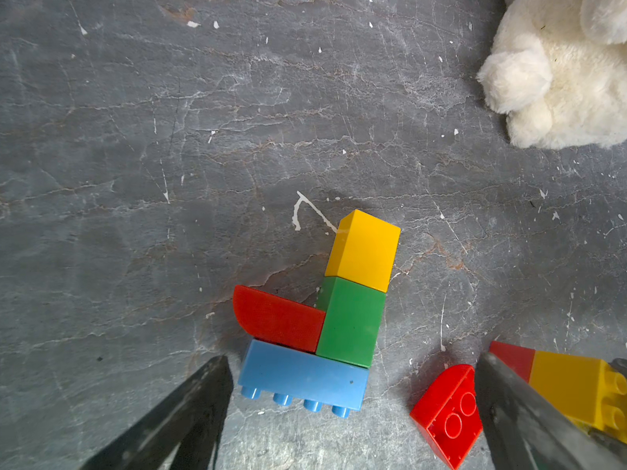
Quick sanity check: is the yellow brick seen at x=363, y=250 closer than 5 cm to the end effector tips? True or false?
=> False
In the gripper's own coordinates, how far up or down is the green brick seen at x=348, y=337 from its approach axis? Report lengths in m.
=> The gripper should go 0.03 m down.
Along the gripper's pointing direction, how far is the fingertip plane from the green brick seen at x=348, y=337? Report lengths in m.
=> Approx. 0.04 m.
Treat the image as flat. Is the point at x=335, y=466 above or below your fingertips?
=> In the image, the point at x=335, y=466 is below the fingertips.
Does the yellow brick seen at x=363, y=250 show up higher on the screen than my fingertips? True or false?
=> True.
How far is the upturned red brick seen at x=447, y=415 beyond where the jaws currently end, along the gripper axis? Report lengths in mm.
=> 34 mm along the approach axis.
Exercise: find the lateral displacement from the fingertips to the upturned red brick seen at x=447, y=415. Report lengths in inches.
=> Estimate: 2 in right.
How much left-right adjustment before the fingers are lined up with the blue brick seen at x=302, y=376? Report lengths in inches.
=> 1 in left.
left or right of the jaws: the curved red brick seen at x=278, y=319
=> Left, I think.
